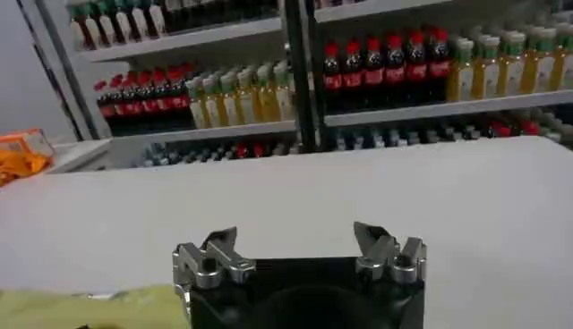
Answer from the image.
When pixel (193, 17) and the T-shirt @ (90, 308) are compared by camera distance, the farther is pixel (193, 17).
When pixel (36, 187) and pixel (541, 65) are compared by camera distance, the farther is pixel (541, 65).
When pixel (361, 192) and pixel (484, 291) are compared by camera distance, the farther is pixel (361, 192).
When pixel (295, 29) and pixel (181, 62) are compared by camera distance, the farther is pixel (181, 62).
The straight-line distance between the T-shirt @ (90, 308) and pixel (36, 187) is 56 centimetres.
